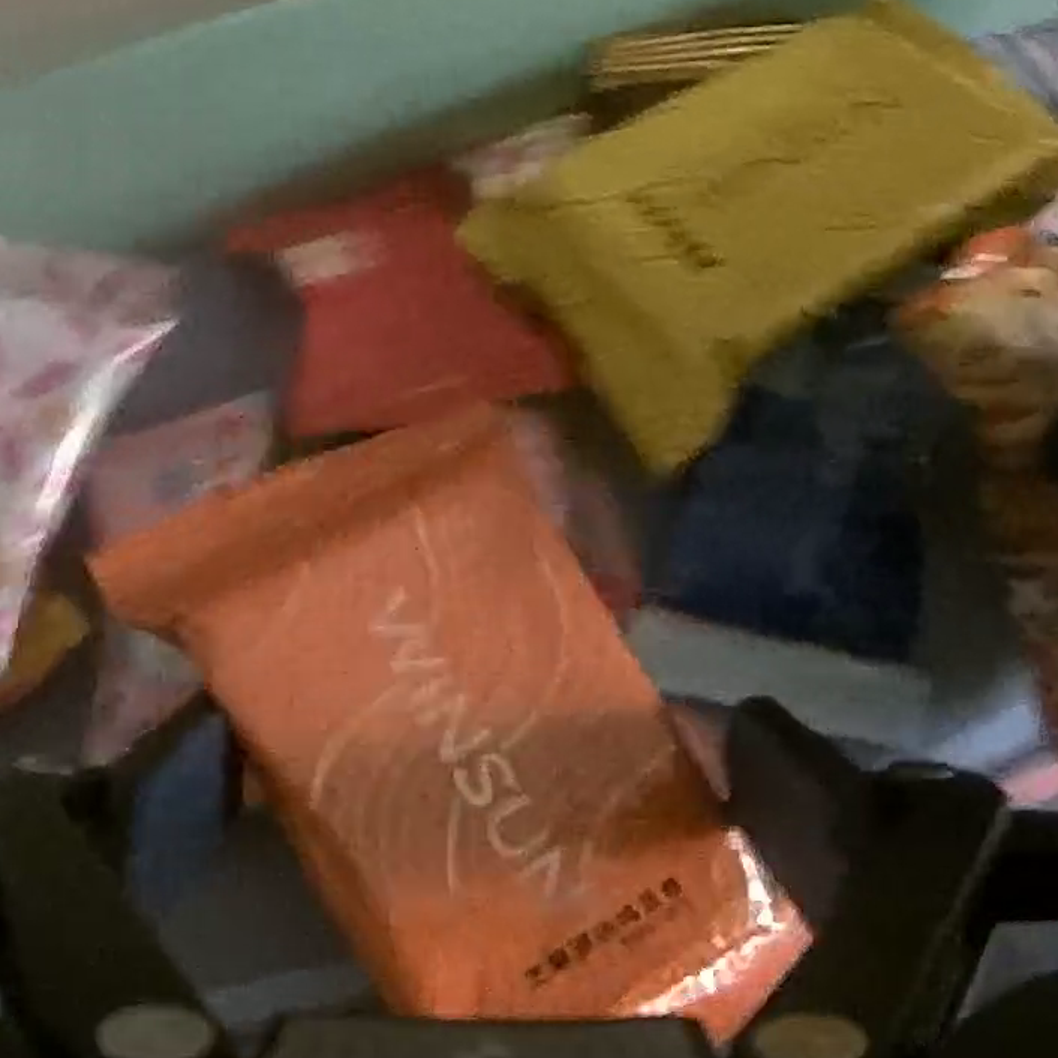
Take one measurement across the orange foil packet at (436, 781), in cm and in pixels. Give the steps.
Physical size ≈ 5.0 cm
Opposite edges: (303, 860), (635, 666)
Apparent size = √((635 - 303)² + (860 - 666)²) = 385 px
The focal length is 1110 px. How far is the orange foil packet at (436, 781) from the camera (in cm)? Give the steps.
Depth = focal length · physical size / apparent size = 1110 · 5.0 / 385 = 14.4 cm
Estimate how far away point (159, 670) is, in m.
0.176
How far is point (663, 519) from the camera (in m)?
0.202
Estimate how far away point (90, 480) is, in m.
0.192
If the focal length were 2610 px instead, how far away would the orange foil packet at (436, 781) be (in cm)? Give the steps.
Depth = focal length · physical size / apparent size = 2610 · 5.0 / 385 = 33.9 cm
